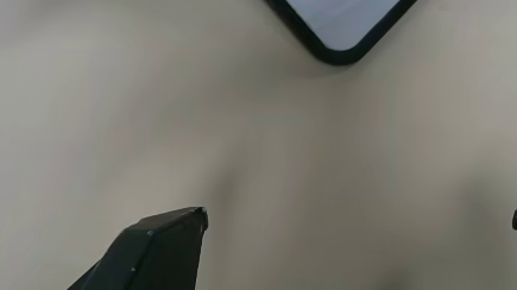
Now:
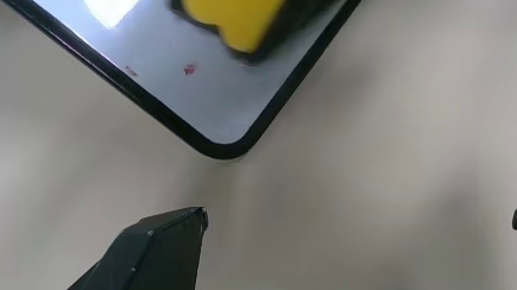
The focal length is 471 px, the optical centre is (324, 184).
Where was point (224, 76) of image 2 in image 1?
out of view
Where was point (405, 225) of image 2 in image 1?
[504, 150]
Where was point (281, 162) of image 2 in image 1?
[386, 77]
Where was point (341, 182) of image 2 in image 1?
[444, 103]
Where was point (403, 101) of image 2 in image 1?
[514, 34]
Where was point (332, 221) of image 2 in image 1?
[431, 138]
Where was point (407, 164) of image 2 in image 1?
[511, 94]
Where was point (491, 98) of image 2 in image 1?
out of view
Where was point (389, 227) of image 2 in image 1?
[487, 150]
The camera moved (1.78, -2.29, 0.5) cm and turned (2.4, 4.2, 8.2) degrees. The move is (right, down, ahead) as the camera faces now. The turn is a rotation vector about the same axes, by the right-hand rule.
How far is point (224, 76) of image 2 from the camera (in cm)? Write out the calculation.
Match in image 1: out of view, so can't triangulate
Depth ≈ 14.4 cm
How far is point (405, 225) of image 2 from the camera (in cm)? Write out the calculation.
Match in image 1: (504, 150)
Lens distortion: small
Without the rotation = (504, 150) rotated by (-2.4, -4.2, -8.2) degrees = (460, 148)
Parallax in y = 148 − 225 = -77 px
Pixels from centre = 148 − 184 = -36 px
Depth = (focal length × move down − pixels from centre × move ahead) ÷ parallax = (471 × (-2.29) − (-36) × 0.5) ÷ (-77) = (-1078.59 − (-18)) ÷ (-77) = -1060.59 ÷ (-77) = 13.8 cm
